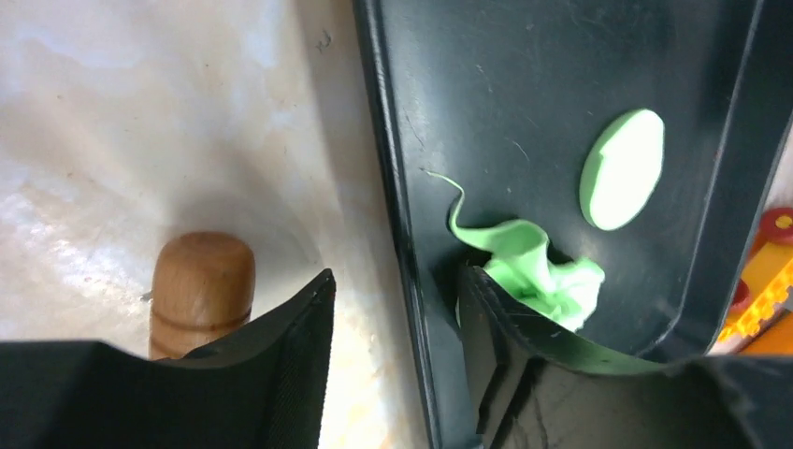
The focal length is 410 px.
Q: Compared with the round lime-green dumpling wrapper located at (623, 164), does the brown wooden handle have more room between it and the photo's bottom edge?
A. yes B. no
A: B.
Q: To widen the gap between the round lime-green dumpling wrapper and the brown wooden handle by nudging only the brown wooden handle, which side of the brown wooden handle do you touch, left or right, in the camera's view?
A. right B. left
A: A.
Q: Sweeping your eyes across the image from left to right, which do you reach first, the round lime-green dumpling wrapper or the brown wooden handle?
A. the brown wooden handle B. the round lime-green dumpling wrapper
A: A.
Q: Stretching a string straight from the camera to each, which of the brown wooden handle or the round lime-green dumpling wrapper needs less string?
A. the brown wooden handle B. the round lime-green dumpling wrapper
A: A.
